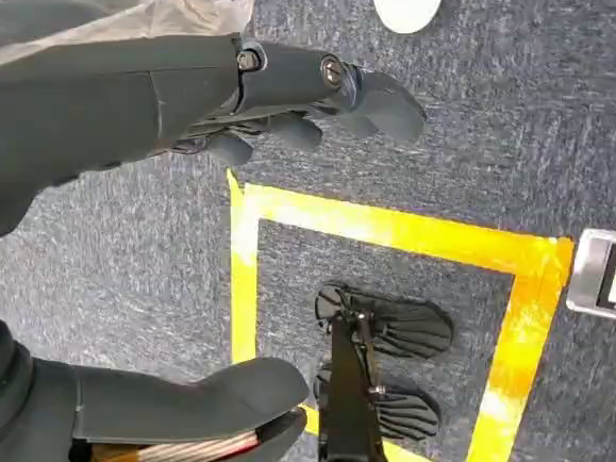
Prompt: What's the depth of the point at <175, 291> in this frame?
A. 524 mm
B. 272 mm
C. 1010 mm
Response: C

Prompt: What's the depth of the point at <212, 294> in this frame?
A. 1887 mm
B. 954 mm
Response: B

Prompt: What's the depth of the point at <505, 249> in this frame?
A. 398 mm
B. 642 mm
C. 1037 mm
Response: B

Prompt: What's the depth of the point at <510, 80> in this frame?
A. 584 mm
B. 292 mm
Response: A

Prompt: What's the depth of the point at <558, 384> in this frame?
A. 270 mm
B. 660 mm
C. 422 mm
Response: B

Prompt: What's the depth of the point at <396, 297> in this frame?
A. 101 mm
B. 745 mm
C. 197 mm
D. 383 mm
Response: B

